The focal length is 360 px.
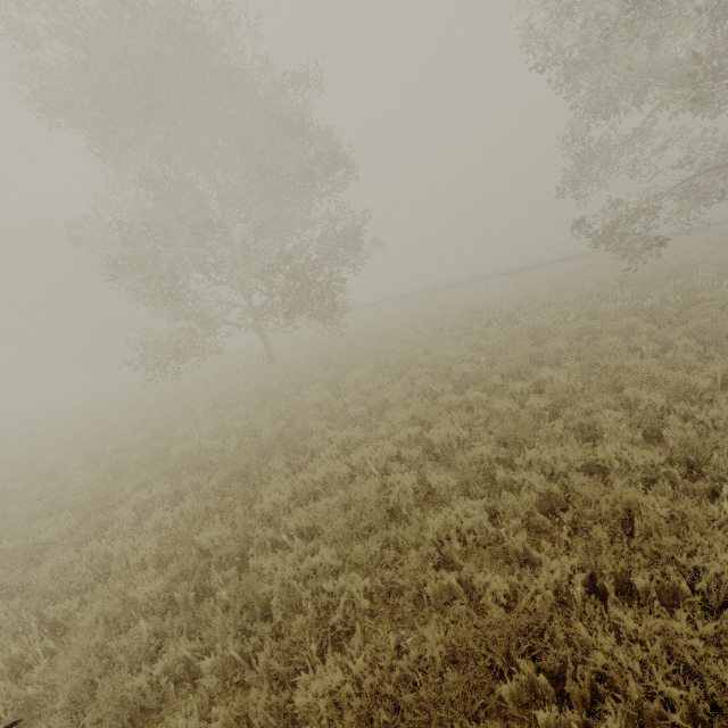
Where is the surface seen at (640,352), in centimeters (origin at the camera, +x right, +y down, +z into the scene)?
(716, -31, 941)

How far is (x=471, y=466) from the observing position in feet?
19.7

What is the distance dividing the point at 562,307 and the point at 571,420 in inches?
371

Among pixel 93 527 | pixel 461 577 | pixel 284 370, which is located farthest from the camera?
pixel 284 370

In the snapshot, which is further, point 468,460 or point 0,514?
point 0,514

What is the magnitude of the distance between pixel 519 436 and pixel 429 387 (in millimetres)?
3899

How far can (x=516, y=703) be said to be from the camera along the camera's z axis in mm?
3094

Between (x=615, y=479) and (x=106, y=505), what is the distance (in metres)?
9.71

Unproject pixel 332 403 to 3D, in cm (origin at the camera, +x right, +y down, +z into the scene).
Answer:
(-92, 116, 1073)

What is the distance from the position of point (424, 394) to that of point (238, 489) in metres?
5.77

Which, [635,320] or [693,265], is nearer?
[635,320]

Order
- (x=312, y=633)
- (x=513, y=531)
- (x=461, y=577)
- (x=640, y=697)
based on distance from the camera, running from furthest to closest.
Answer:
1. (x=513, y=531)
2. (x=461, y=577)
3. (x=312, y=633)
4. (x=640, y=697)

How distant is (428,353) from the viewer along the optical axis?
15.0 m

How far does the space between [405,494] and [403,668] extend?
2661 millimetres

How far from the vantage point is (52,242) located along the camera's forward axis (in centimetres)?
3453

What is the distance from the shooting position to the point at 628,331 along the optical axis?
9969 millimetres

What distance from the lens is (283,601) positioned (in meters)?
4.36

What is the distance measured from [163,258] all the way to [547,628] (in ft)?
58.6

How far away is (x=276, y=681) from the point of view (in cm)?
357

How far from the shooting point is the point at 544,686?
302cm

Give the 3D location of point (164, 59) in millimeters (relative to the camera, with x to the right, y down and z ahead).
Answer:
(-7241, -11037, 13203)

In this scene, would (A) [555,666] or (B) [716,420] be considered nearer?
(A) [555,666]

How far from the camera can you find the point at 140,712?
3902mm
